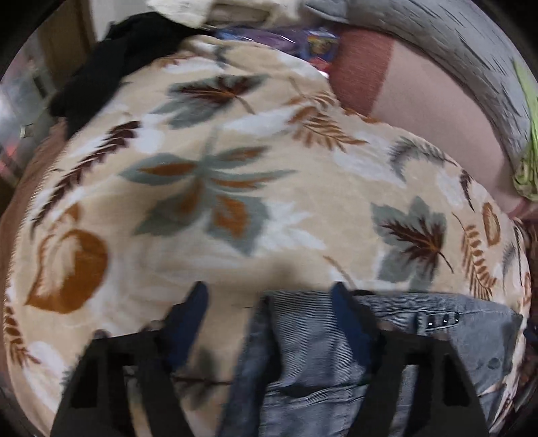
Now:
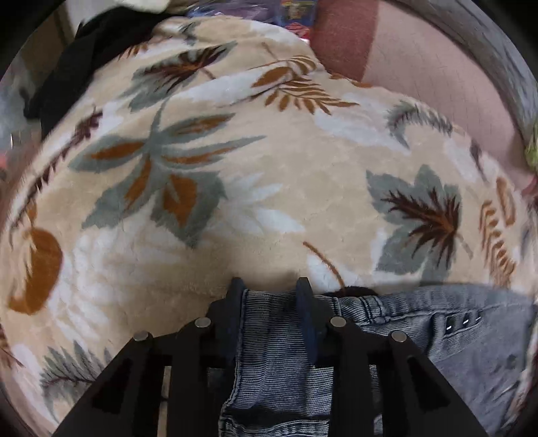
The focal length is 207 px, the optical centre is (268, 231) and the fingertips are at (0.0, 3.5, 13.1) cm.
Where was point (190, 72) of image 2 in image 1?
[226, 98]
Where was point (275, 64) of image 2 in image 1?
[303, 103]
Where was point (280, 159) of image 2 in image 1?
[308, 191]
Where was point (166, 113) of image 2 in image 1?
[218, 141]
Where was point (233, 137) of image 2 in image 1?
[270, 168]
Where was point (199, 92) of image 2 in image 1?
[244, 125]
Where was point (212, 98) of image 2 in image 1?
[255, 132]
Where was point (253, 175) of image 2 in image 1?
[289, 203]
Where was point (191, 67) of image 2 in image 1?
[228, 93]
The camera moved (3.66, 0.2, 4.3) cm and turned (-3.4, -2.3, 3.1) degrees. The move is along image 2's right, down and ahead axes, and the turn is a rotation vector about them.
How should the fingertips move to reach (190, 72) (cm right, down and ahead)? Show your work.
Same point in image 1: (226, 98)
Lens distortion: too large to triangulate
Estimated depth ≈ 17.0 cm
Right of the camera ≈ -8.9 cm
Down from the camera ≈ -18.1 cm
From the fingertips = (right, down, depth) − fingertips = (-8.9, -18.1, 17.0) − (0.0, 3.5, 13.1) = (-8.9, -21.6, 3.9) cm
Would closing now pinch that exact spot? no
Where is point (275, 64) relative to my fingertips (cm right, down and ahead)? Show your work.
Same point in image 1: (303, 103)
Lens distortion: too large to triangulate
Estimated depth ≈ 17.6 cm
Right of the camera ≈ 0.9 cm
Down from the camera ≈ -18.8 cm
From the fingertips = (right, down, depth) − fingertips = (0.9, -18.8, 17.6) − (0.0, 3.5, 13.1) = (0.9, -22.3, 4.5) cm
Would closing now pinch that exact spot? no
